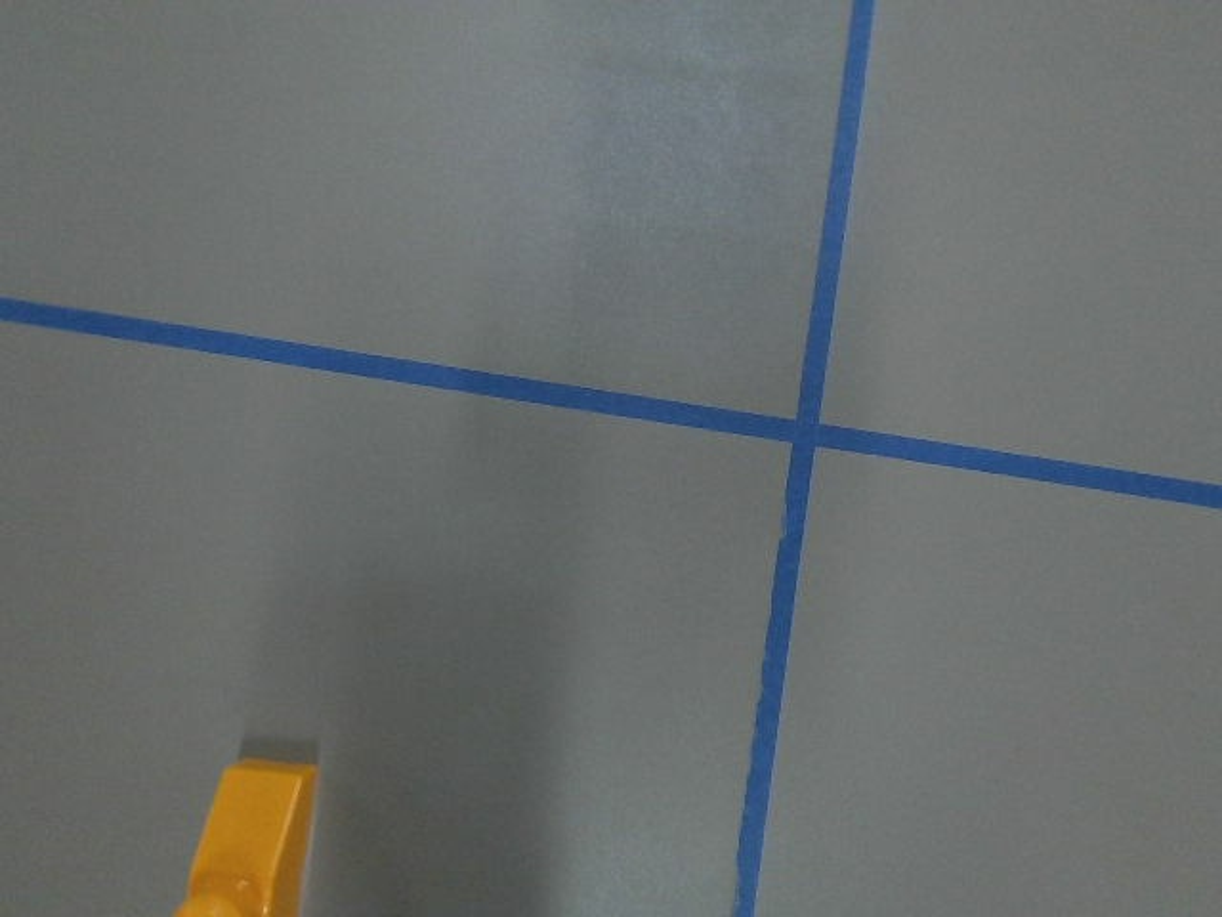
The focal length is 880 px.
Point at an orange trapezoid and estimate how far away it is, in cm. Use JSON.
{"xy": [249, 841], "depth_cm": 32.6}
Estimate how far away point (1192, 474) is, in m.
0.379
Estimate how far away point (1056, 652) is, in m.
0.370
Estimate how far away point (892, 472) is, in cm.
37.8
